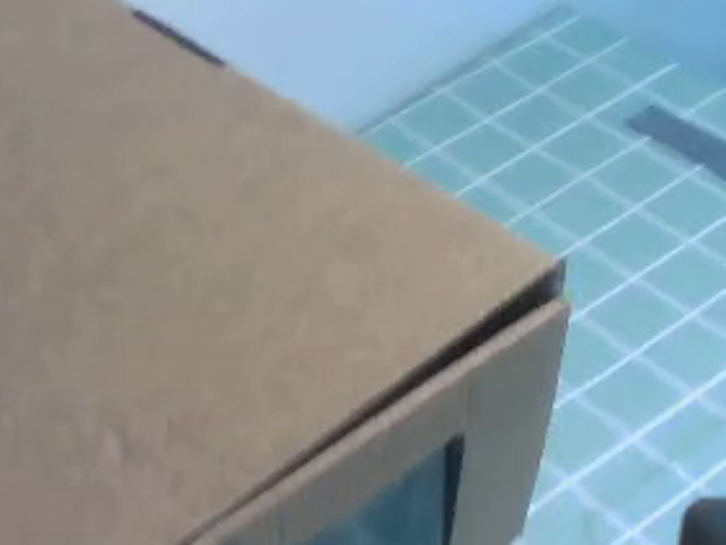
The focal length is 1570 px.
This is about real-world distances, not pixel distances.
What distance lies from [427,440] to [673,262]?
47.0cm

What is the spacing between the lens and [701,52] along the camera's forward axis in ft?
3.92

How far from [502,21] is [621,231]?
0.17 meters

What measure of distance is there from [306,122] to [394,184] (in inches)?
1.68

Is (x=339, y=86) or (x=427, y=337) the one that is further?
(x=339, y=86)

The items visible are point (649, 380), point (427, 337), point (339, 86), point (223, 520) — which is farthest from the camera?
point (339, 86)

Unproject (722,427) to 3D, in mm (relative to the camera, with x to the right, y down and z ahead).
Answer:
(177, 77, 804)

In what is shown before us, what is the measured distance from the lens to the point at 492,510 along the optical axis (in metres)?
0.51

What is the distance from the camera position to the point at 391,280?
462 mm

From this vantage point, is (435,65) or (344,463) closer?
(344,463)

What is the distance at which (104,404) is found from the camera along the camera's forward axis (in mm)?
428

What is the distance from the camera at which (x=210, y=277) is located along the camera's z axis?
1.522 feet

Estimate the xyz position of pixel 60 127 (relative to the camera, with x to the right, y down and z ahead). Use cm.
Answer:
(-10.1, -4.9, 51.9)

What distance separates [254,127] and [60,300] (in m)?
0.10

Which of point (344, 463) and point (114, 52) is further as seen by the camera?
point (114, 52)

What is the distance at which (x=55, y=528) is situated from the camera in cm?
39.8

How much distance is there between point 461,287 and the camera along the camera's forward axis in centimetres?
46.0

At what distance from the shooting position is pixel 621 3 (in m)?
1.09

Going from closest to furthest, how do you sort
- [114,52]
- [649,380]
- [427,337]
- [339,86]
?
[427,337], [114,52], [649,380], [339,86]

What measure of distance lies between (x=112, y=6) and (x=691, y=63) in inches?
28.09

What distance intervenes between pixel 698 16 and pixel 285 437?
0.82 meters

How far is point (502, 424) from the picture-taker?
484 millimetres

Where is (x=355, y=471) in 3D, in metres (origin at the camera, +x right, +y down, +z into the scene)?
(-0.002, 0.055, 0.432)
